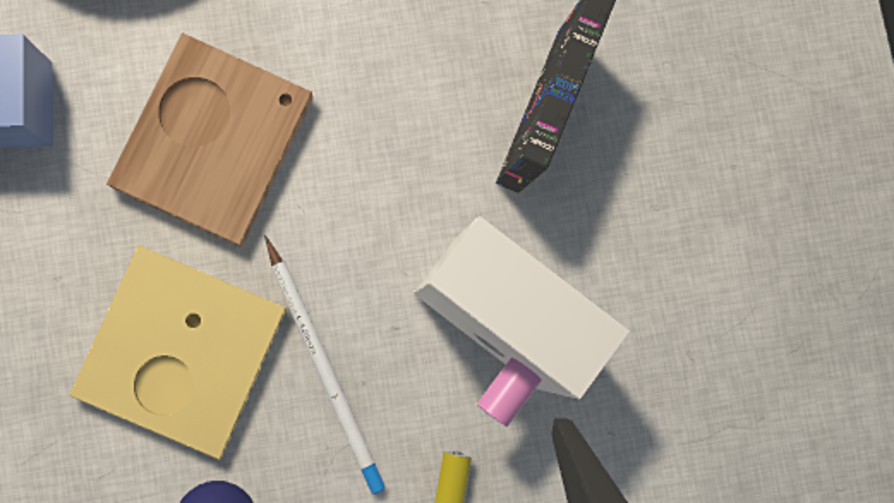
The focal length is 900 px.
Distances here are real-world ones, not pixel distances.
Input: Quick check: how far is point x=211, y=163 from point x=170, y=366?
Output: 10.2 centimetres
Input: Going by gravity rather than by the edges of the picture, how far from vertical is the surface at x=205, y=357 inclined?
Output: 90 degrees
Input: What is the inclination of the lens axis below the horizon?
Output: 81 degrees
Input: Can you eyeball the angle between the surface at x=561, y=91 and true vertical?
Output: 89 degrees
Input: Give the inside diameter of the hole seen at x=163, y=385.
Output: 2.9 centimetres
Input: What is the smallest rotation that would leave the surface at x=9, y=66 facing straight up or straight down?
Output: 0 degrees
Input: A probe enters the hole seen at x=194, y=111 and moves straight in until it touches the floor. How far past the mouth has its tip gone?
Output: 0.4 centimetres
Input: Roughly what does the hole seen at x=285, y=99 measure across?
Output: 0.7 centimetres
